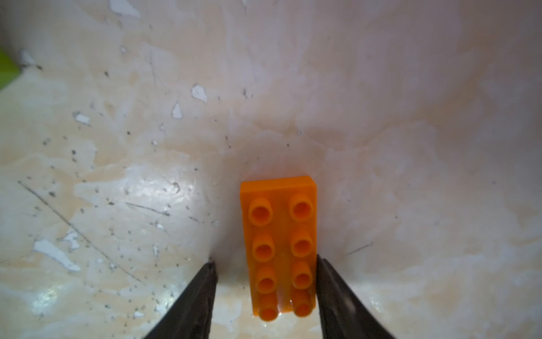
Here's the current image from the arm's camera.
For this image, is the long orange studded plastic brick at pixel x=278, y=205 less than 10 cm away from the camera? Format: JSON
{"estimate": true}
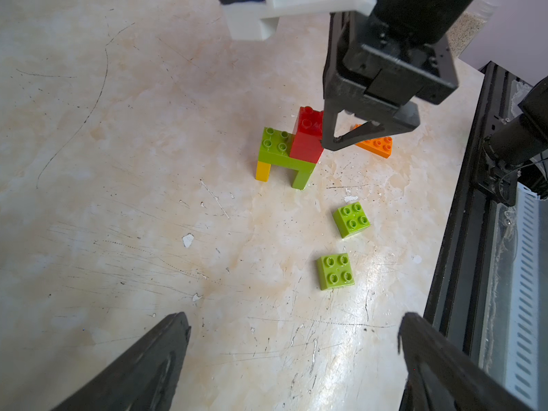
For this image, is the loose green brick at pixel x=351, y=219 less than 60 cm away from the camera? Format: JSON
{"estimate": true}
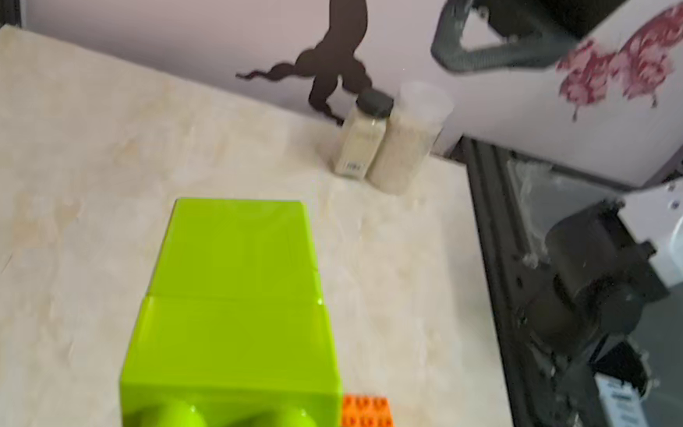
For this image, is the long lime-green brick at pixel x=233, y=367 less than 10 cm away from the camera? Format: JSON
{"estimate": true}
